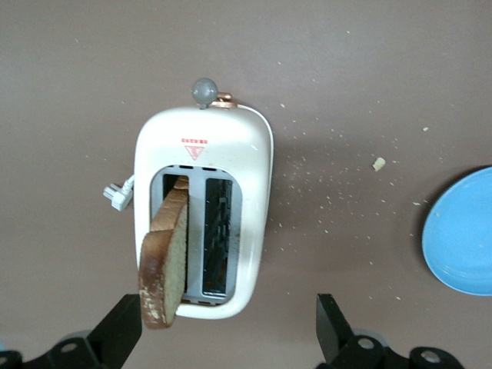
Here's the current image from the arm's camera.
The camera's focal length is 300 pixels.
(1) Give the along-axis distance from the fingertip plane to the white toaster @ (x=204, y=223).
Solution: 0.130m or so.
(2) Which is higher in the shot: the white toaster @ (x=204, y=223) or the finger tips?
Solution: The white toaster @ (x=204, y=223) is higher in the shot.
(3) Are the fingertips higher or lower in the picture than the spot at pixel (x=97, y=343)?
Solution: The fingertips are higher in the picture.
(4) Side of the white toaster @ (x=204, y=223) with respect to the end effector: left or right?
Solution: Left, judging by the image.
